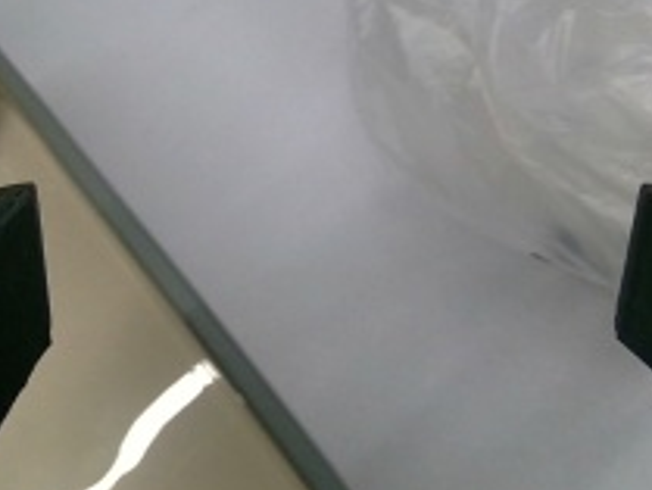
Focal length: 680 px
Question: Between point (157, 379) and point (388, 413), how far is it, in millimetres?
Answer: 68 millimetres

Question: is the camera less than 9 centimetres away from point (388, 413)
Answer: no

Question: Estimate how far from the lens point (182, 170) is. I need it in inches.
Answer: 9.3 inches

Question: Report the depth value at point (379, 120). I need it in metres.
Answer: 0.224 metres

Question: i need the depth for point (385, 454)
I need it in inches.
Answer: 7.3 inches

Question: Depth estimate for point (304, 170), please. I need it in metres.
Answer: 0.227 metres

